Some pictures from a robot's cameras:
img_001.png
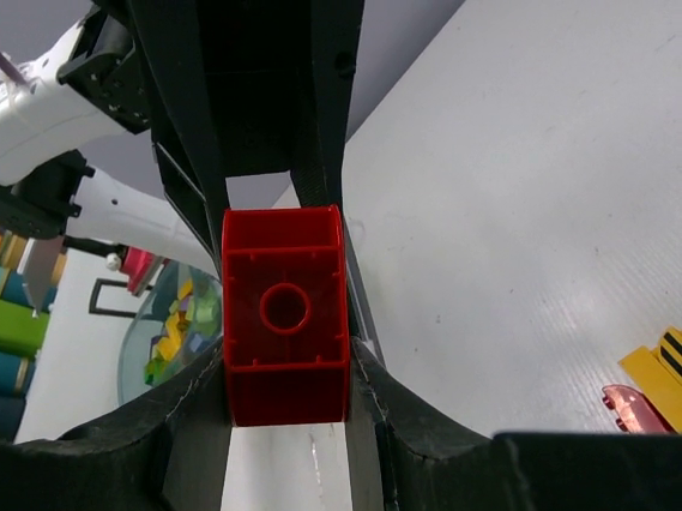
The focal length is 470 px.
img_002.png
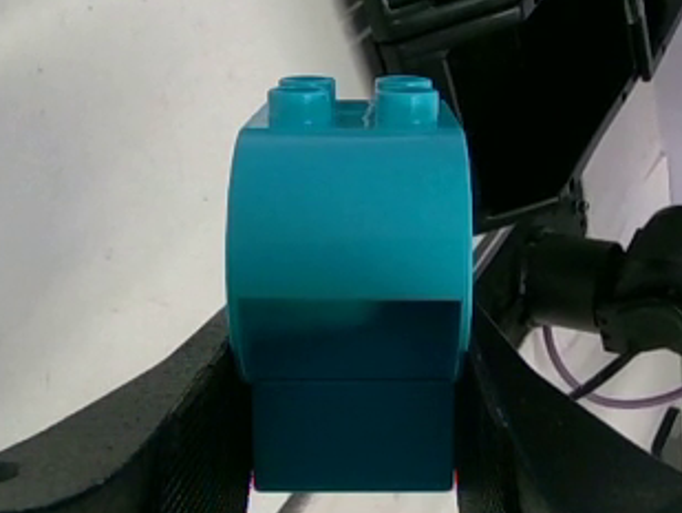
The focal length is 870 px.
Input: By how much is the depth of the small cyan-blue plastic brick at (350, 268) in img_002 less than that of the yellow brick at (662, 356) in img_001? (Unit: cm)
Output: 18.0
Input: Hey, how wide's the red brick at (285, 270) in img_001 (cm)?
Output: 3.2
